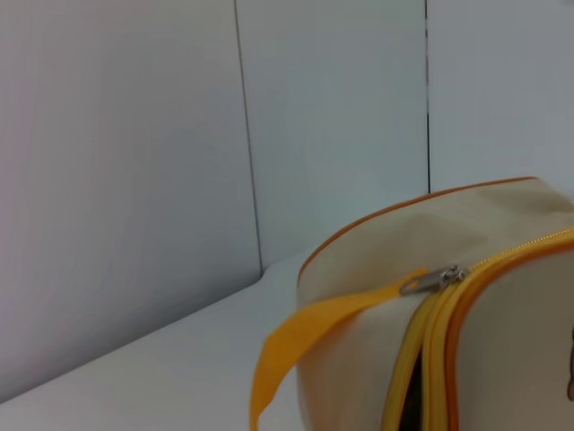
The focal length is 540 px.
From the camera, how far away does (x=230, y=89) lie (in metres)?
0.49

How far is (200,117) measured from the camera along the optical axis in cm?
46.4

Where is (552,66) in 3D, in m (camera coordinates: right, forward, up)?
(0.323, 0.659, 0.180)

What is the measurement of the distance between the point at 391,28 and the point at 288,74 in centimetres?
19.8

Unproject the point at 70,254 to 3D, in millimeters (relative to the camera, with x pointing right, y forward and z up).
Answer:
(-149, 390, -26)

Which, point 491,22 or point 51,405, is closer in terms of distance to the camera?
point 51,405

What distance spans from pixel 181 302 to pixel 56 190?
0.484 ft

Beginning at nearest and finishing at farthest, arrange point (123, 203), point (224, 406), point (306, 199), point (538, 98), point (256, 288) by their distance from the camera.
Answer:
1. point (224, 406)
2. point (123, 203)
3. point (256, 288)
4. point (306, 199)
5. point (538, 98)

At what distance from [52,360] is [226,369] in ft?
0.41

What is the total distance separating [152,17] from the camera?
424 mm

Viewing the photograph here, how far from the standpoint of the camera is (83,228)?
0.40m

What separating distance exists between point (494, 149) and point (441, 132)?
7.2 centimetres

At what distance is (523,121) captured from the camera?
2.270ft

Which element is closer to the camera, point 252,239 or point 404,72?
point 252,239

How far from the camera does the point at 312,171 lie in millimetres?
586

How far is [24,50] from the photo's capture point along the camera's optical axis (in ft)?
1.16

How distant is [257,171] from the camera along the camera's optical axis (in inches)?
20.63

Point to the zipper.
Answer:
[421,350]
